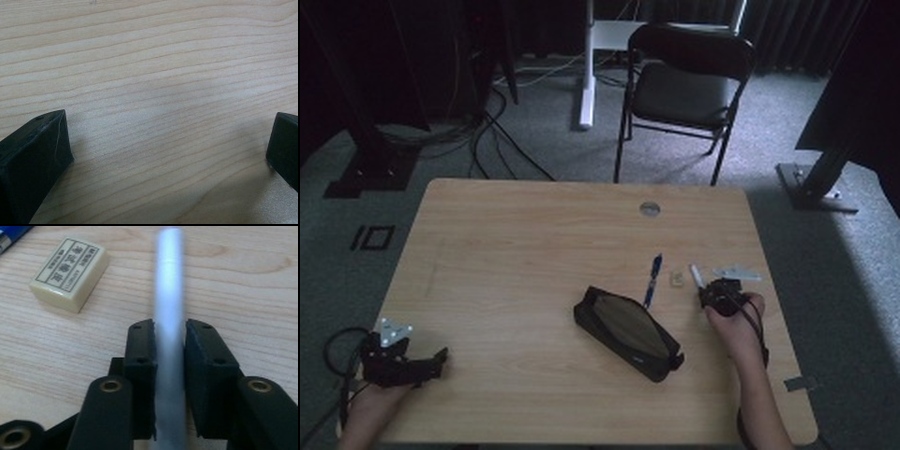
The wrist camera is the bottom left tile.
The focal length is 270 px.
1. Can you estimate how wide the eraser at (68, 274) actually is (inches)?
0.9 in
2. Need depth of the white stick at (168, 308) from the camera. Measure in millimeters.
102 mm
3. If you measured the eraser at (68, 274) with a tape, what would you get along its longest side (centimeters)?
3.4 cm
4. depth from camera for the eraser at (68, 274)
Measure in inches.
4.7 in
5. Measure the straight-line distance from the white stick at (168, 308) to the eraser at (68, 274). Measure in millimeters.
48 mm
